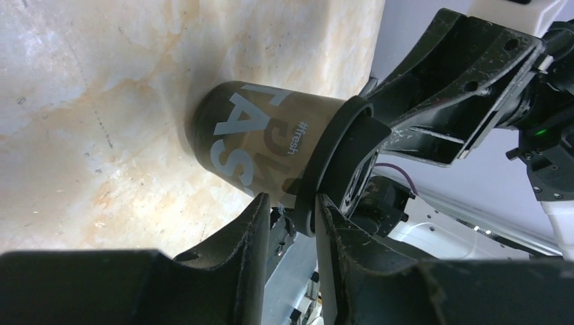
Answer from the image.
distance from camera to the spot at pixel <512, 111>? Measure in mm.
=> Approximately 243 mm
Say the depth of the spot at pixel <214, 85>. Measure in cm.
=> Approximately 19.9 cm
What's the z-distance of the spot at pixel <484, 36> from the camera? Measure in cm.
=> Approximately 21.3 cm
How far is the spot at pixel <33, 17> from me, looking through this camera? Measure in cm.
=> Approximately 10.2 cm
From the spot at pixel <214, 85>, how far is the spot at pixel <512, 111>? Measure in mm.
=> Approximately 241 mm
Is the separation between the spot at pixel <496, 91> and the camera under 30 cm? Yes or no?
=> Yes
